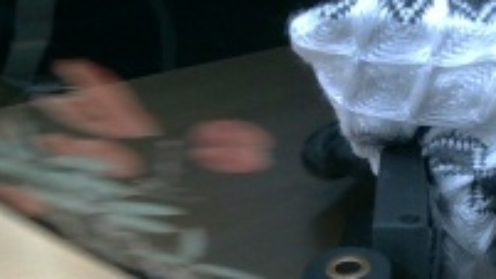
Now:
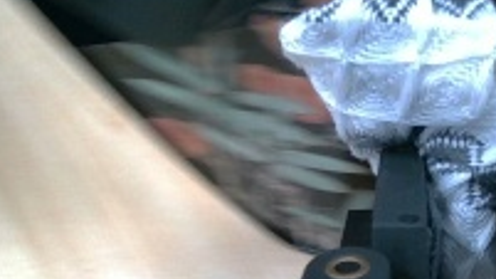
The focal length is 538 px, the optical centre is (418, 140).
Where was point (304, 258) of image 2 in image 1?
out of view
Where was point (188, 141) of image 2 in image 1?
[25, 202]
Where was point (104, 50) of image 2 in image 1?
out of view
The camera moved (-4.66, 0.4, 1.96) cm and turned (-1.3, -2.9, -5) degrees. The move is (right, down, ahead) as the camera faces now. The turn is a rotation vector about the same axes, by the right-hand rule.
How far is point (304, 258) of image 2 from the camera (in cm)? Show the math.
Same point in image 1: out of view, so can't triangulate
Depth ≈ 16.7 cm
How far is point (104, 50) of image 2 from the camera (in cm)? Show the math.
Same point in image 1: out of view, so can't triangulate
Depth ≈ 11.0 cm
